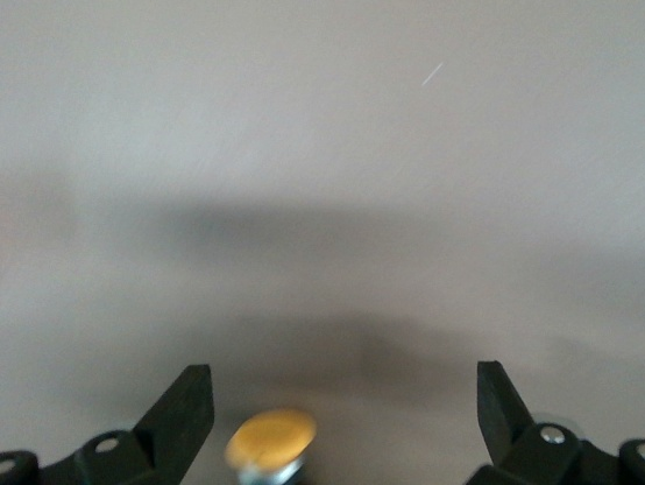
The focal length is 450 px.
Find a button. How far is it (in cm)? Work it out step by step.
Position in the image: (269, 441)
Endpoints: (226, 447), (307, 447)
Size in the image = 307 - 226 = 81 px
Physical size ≈ 3.9 cm
Depth = focal length * physical size / size in the image = 450 * 3.9 / 81 = 21.7 cm
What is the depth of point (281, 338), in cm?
23.6
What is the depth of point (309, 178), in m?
0.234
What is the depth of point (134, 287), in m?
0.253
